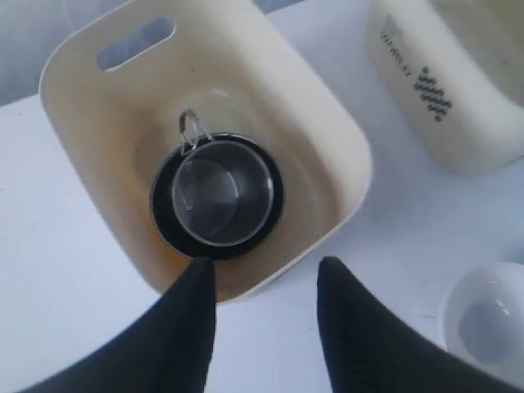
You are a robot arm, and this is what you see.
Moving the circle bin at (348, 156) horizontally to reach the steel bowl at (164, 225): right or left?
left
To reach the circle bin at (348, 156), which way would the steel mug need to slide across the image, right or left?
right
Vertically in the frame, which direction is the circle bin at (348, 156) from the steel bowl at (164, 225): down or up?
up
